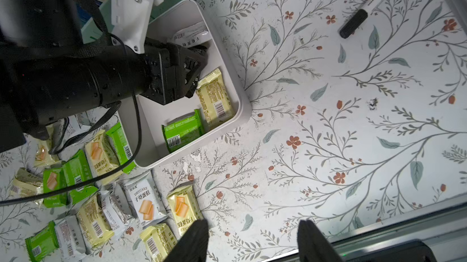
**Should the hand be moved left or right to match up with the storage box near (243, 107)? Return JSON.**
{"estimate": "left"}

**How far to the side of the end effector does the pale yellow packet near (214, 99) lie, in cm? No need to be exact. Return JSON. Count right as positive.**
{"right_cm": -7}

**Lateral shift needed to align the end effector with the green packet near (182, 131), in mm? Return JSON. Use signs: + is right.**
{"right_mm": -120}

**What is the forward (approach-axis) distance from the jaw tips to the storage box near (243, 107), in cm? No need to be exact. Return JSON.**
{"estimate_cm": 18}

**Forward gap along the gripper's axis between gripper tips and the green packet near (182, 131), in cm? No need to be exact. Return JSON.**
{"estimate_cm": 21}

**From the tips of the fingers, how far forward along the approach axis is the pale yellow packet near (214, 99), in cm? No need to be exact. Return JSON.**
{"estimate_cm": 22}

